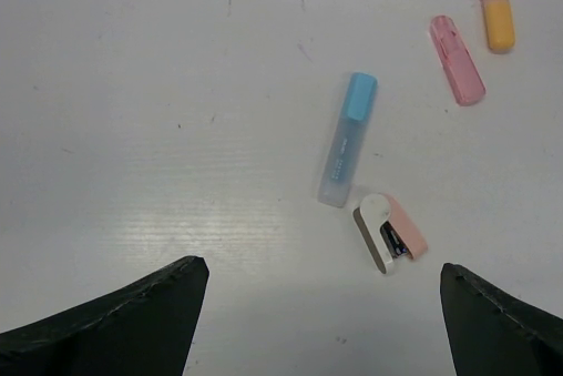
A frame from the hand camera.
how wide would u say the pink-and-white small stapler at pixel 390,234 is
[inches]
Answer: 1.6 in
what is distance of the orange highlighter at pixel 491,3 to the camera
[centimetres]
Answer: 39.7 cm
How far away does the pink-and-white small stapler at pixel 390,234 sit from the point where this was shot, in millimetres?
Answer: 351 mm
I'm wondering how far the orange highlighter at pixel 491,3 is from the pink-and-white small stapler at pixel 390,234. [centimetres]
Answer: 23.7 cm
